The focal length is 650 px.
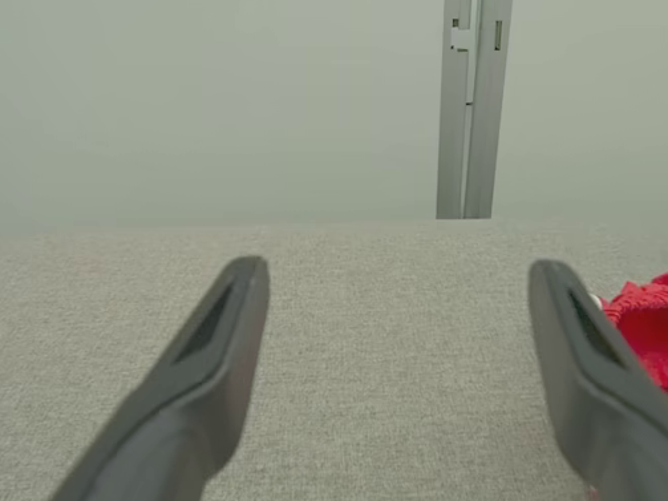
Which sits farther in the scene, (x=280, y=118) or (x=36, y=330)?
(x=280, y=118)

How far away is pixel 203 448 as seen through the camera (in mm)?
81

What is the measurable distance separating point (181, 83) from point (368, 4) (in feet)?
0.810

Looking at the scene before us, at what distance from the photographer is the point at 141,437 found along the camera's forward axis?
0.073m

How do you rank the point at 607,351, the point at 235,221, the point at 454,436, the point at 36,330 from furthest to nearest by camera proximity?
the point at 235,221 > the point at 36,330 > the point at 454,436 > the point at 607,351

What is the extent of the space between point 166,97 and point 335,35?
22.2 centimetres

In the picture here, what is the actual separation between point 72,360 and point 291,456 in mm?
153

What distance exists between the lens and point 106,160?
2.779 ft

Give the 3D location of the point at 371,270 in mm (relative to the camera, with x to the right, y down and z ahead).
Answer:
(27, 14, 458)

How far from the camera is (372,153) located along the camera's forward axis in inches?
33.16

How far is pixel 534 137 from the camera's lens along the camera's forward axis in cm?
83.0

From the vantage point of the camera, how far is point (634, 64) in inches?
30.99

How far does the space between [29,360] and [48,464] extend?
0.299 feet

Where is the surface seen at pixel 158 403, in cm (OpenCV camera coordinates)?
(-2.1, 1.8, 7.8)

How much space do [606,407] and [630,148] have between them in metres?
0.852

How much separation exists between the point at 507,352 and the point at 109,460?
314mm

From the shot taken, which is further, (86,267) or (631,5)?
(631,5)

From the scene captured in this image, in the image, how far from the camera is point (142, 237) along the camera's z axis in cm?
53.6

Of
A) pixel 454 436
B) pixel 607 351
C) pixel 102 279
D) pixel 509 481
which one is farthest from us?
pixel 102 279

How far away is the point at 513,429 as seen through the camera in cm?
30.6

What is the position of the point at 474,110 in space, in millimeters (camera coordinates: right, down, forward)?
(181, -179, 816)

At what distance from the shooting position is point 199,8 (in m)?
0.765
